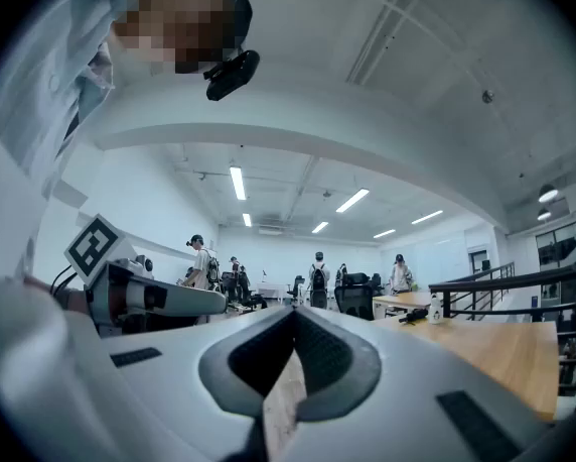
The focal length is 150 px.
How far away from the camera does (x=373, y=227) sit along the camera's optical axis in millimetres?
5698

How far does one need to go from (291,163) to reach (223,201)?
2682 millimetres

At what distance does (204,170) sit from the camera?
10.783 ft

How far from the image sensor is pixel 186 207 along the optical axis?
3514 mm

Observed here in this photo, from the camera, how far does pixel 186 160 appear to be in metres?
2.495

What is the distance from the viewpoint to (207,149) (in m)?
2.699

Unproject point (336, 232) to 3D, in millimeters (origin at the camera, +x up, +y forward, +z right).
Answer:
(-62, 5800, 1935)

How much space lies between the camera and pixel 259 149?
280.7cm

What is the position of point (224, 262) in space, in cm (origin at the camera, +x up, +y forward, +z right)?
(-115.0, 525.5, -232.9)

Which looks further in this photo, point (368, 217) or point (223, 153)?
point (368, 217)

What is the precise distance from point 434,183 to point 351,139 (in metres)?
1.286

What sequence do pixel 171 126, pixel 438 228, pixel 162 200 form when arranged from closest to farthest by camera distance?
1. pixel 171 126
2. pixel 162 200
3. pixel 438 228

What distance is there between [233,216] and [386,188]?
533.6 centimetres

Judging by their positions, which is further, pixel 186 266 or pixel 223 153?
pixel 186 266

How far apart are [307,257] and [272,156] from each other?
396.6 centimetres

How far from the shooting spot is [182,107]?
0.922 meters

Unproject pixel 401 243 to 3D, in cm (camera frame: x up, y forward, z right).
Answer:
(-53.6, 535.4, 471.3)

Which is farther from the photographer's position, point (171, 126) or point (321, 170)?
point (321, 170)

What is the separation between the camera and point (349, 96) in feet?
4.446

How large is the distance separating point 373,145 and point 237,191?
2846 millimetres

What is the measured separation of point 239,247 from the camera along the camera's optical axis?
548.6cm

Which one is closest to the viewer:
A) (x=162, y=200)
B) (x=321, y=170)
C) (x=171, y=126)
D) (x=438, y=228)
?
(x=171, y=126)

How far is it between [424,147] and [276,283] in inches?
216.11
